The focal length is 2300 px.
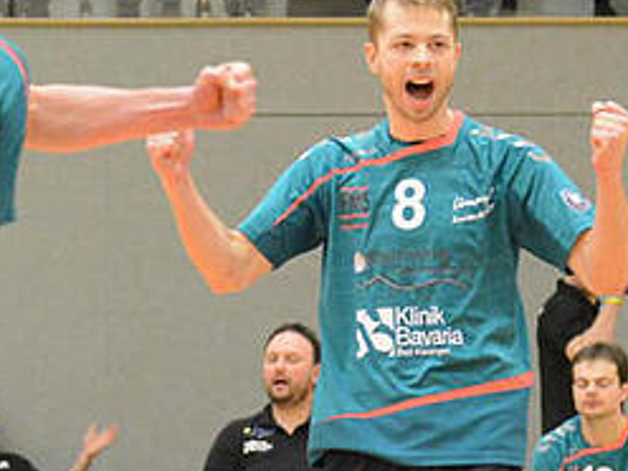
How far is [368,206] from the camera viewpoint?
5662mm

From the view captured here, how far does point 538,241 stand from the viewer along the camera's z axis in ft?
18.2

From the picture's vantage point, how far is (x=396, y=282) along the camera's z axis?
18.2 feet

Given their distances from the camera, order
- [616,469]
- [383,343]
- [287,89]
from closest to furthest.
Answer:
[383,343]
[616,469]
[287,89]

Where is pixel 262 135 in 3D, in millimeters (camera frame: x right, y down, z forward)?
(-287, -555, 12775)

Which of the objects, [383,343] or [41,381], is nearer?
[383,343]

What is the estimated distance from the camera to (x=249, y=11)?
12.6 meters

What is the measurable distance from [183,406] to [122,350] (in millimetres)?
460

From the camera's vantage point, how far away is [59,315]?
12792 mm

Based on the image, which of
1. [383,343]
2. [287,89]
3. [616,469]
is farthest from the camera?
[287,89]

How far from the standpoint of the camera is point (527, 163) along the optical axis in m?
5.62

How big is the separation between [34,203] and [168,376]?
1208 millimetres

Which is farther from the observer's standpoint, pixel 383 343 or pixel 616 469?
pixel 616 469

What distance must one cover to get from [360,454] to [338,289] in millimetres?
427

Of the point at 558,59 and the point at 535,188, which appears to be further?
the point at 558,59

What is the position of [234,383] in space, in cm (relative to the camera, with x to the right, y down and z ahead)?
(-44, 82, 1282)

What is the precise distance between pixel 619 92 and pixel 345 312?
7.40 m

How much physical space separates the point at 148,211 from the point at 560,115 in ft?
7.75

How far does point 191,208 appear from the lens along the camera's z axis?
5427 mm

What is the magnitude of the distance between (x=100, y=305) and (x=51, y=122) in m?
8.58

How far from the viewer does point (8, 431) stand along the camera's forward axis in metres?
12.6

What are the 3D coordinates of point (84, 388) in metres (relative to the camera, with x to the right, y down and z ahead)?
(-1.26, 0.84, 12.73)

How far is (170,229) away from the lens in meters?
12.9
